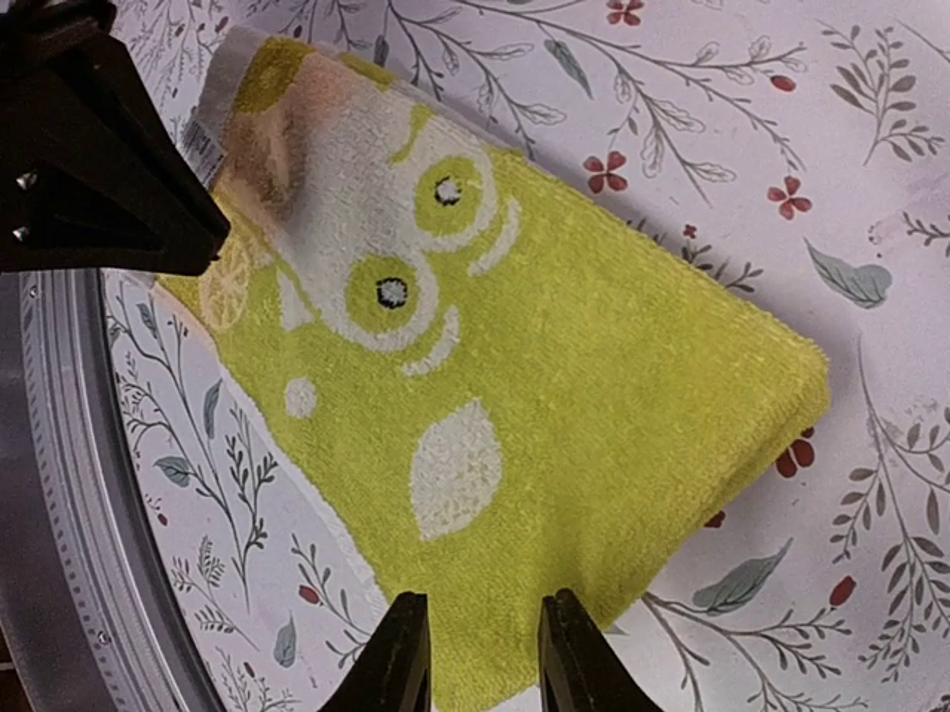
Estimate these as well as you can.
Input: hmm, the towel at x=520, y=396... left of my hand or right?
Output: Right
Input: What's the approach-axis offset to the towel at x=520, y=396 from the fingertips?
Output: 0.055 m
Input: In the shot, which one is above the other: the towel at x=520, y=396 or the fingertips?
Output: The towel at x=520, y=396
